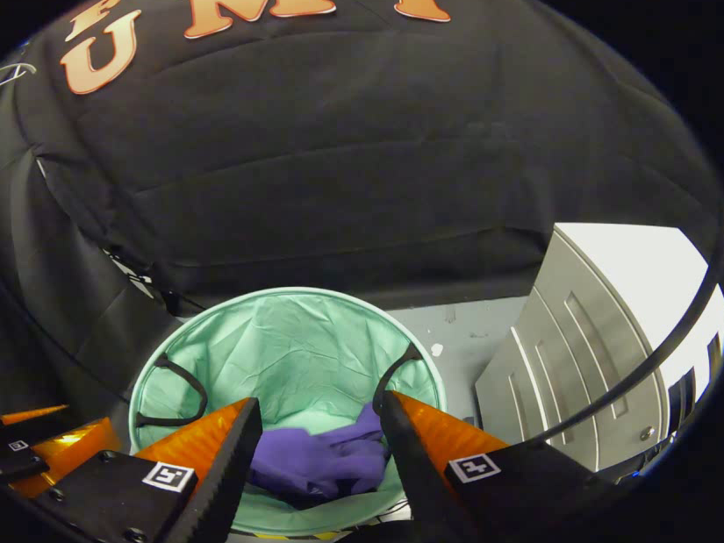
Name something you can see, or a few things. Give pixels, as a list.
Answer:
- grey panelled door [563, 346]

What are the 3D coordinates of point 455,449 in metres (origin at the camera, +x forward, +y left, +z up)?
(0.082, -0.040, -0.074)

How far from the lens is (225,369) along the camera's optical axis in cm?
40.1

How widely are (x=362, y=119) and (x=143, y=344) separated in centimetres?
116.0

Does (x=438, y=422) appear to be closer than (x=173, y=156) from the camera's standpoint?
Yes

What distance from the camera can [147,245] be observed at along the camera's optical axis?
2.444 feet

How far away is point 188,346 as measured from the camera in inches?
13.40

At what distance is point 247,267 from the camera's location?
87.5 cm

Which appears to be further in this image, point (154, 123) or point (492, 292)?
point (492, 292)

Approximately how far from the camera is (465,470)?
61mm

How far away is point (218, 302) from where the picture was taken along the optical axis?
3.190 ft

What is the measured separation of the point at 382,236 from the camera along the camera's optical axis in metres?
0.870

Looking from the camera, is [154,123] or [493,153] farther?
[493,153]

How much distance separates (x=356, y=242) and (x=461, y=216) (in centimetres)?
35.3

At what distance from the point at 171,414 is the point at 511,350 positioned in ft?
1.984

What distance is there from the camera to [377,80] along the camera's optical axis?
541 millimetres

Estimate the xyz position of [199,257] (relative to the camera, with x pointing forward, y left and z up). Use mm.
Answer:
(812, 528, 58)

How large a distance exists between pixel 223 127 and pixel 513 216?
0.942 meters
